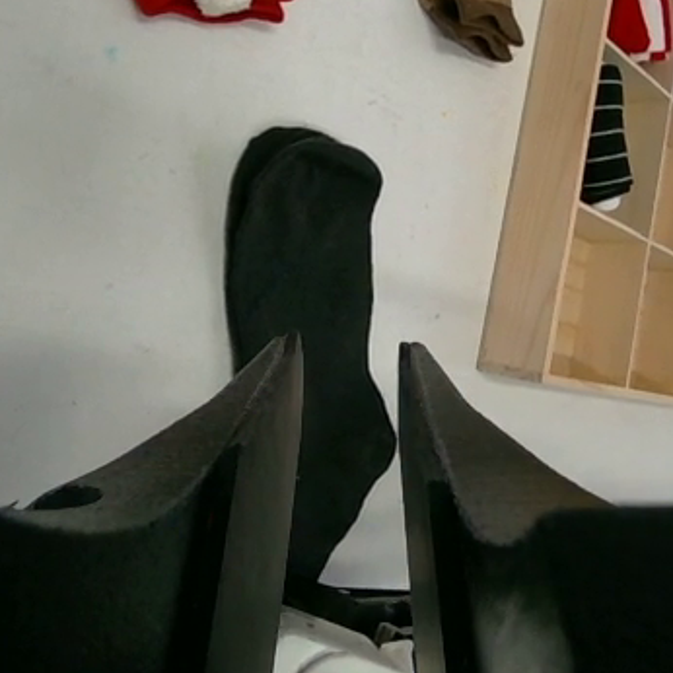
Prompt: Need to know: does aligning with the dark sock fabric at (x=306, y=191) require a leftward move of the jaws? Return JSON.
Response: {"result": true}

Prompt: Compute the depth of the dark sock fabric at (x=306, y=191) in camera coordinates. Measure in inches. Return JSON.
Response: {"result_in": 14.6}

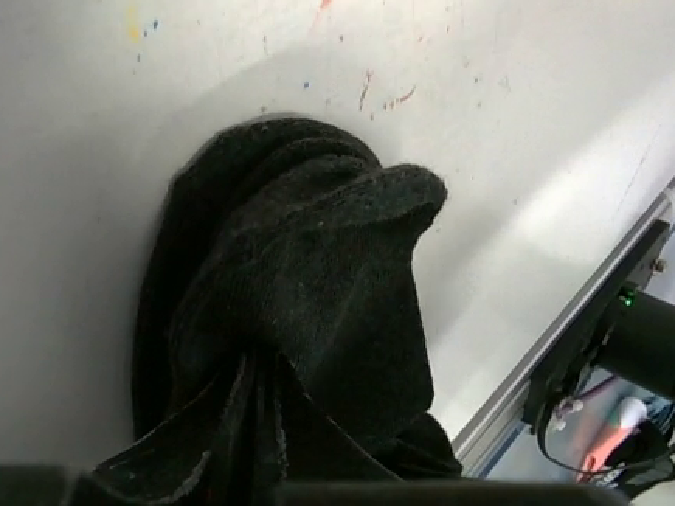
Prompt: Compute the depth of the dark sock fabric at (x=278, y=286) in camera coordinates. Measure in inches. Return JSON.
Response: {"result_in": 5.3}

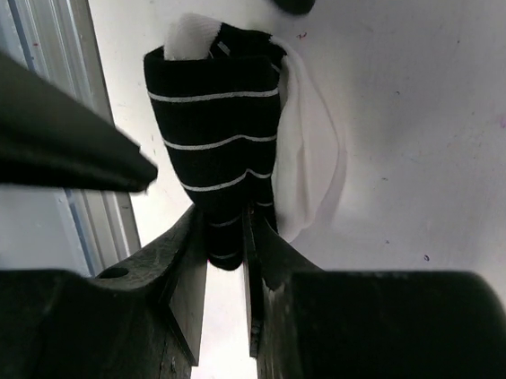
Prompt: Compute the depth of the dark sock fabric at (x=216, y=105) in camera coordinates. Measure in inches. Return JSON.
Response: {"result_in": 4.2}

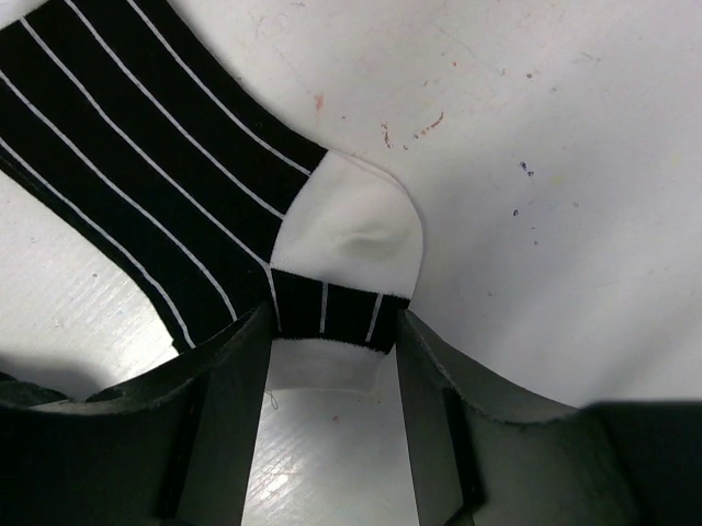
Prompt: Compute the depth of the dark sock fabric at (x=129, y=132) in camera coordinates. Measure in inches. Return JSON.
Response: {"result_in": 5.9}

